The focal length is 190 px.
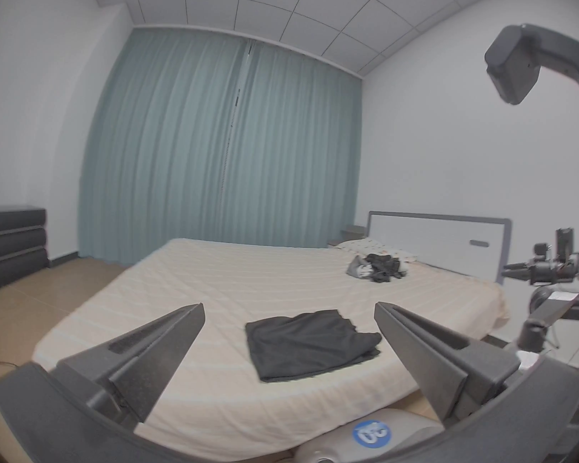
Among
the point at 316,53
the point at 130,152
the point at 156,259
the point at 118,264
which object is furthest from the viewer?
the point at 316,53

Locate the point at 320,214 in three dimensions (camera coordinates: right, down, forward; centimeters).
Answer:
(37.9, -20.8, 223.4)

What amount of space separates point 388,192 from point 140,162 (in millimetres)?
2615

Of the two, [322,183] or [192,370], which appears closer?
[192,370]

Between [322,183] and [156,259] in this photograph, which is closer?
[156,259]

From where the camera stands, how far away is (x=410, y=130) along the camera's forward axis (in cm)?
151.5

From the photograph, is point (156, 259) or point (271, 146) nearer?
point (156, 259)

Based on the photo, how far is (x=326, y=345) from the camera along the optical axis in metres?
0.401

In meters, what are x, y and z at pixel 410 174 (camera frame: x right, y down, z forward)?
(1.185, -0.541, 1.568)

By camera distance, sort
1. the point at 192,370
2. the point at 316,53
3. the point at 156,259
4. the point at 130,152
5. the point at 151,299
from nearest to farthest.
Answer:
the point at 192,370
the point at 151,299
the point at 156,259
the point at 130,152
the point at 316,53

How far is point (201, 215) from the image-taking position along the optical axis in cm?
178.8

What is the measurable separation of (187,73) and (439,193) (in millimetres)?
2791

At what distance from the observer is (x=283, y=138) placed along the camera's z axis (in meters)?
1.940

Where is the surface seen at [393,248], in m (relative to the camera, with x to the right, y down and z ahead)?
(0.946, 0.166, 1.565)

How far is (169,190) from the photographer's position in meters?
1.639

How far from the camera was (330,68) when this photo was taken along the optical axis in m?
1.963

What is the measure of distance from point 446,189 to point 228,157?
2.060 meters

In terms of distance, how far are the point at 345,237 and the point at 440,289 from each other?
1.562 metres

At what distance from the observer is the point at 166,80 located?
1391 millimetres

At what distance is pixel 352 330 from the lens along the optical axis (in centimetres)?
49.0

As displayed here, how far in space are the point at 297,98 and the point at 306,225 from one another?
156.1 cm

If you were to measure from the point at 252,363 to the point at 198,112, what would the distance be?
2146mm

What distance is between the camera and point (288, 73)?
1.814 m
